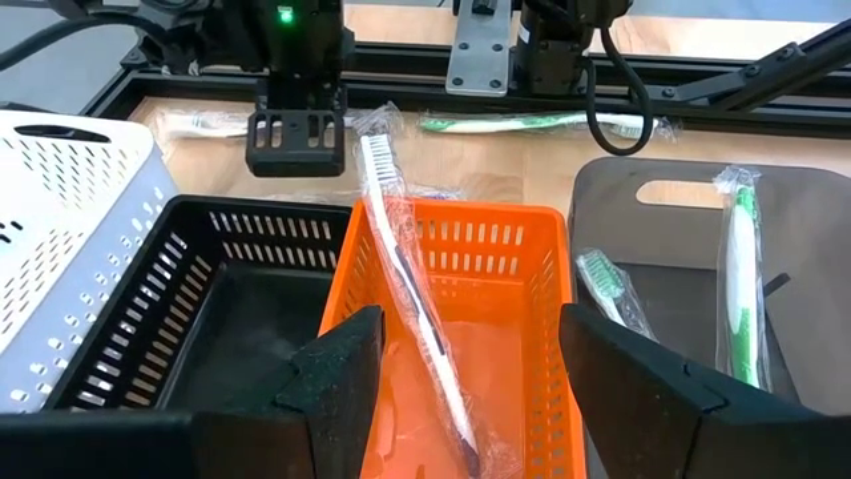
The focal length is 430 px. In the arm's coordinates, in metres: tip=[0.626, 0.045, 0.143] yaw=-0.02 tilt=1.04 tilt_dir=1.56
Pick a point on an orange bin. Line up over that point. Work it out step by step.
Orange bin: pixel (532, 252)
Spot straight below the gripper: (458, 438)
Error right in the picture ≈ 0.046 m
Error up in the picture ≈ 0.097 m
Picture right, in the arm's axes = (cos(yaw), sin(yaw)) = (cos(-0.02), sin(-0.02)) = (1.000, -0.020)
Picture up, in the arm's axes = (-sin(yaw), cos(yaw)) = (0.020, 1.000)
Move = error right × picture right + error up × picture up = 0.046 × (1.000, -0.020) + 0.097 × (0.020, 1.000) = (0.048, 0.096) m
Target = tip + move = (0.626, 0.045) + (0.048, 0.096) = (0.674, 0.141) m
Distance to move = √(0.048² + 0.096²) = 0.107 m
Already lined up (within 0.02 m)? 0.107 ≥ 0.02, so no
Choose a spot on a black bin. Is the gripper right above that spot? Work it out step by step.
Black bin: pixel (214, 306)
Spot straight below the gripper: (458, 438)
Error right in the picture ≈ -0.145 m
Error up in the picture ≈ 0.083 m
Picture right, in the arm's axes = (cos(yaw), sin(yaw)) = (cos(-0.02), sin(-0.02)) = (1.000, -0.020)
Picture up, in the arm's axes = (-sin(yaw), cos(yaw)) = (0.020, 1.000)
Move = error right × picture right + error up × picture up = -0.145 × (1.000, -0.020) + 0.083 × (0.020, 1.000) = (-0.143, 0.086) m
Target = tip + move = (0.626, 0.045) + (-0.143, 0.086) = (0.483, 0.131) m
Distance to move = √((-0.143)² + 0.086²) = 0.167 m
Lined up (within 0.02 m)? 0.167 ≥ 0.02, so no
